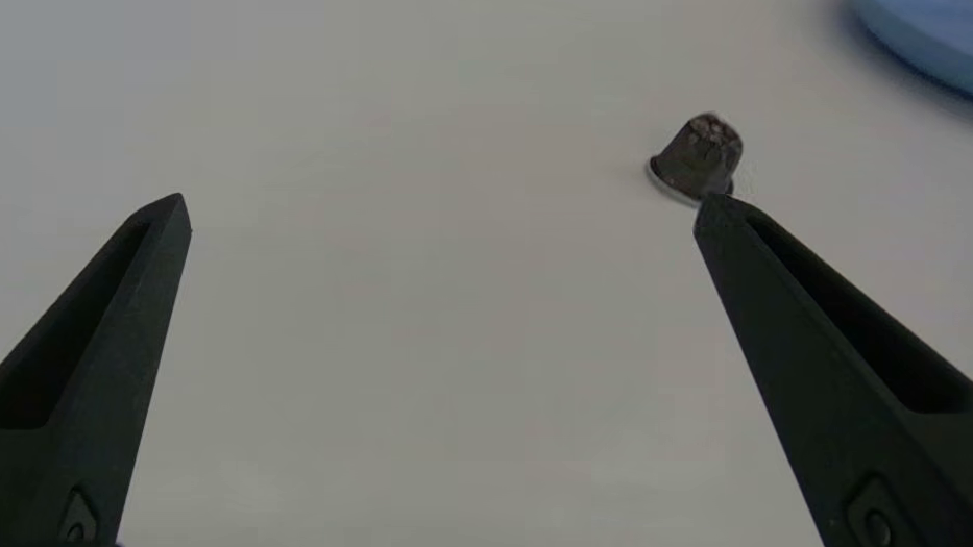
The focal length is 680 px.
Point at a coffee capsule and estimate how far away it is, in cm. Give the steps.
Pixel: (700, 158)
Endpoints: (672, 195), (735, 131)
Apparent size = √((735 − 672)² + (195 − 131)²) = 90 px
True size ≈ 3.4 cm
Depth = focal length × true size ÷ apparent size = 680 × 3.4 ÷ 90 = 25.7 cm
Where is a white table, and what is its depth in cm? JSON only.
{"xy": [369, 49], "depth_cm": 34.3}
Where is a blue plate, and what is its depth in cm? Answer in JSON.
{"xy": [966, 18], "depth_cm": 41.9}
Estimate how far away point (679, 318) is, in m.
0.230
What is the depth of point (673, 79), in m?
0.346
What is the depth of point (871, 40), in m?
0.396
